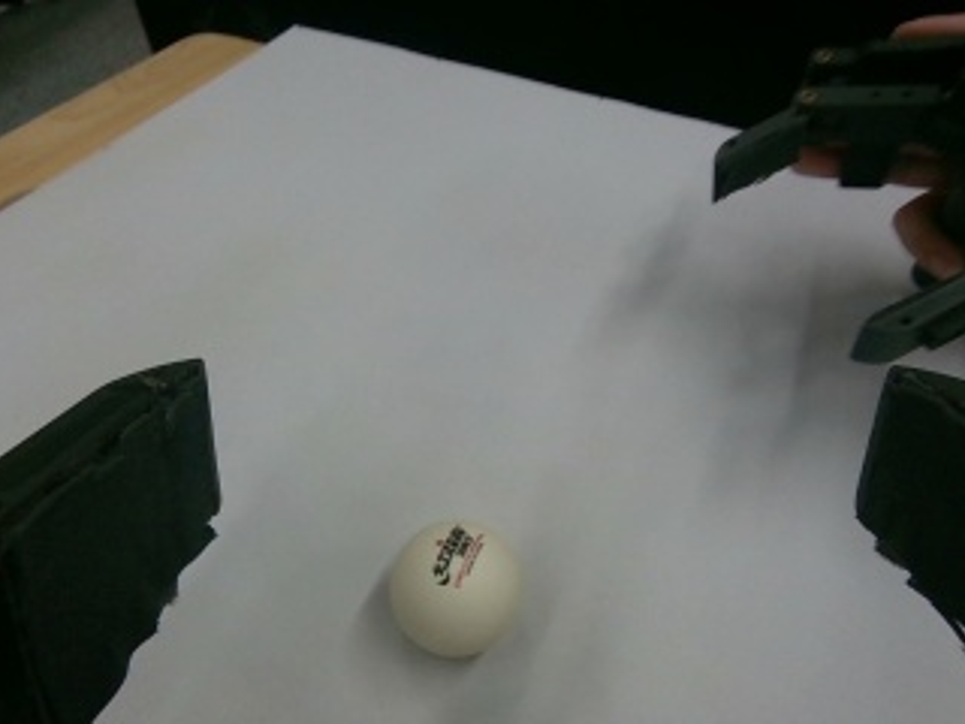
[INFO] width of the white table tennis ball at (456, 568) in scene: 0.038 m
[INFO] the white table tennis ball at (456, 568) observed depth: 0.187 m
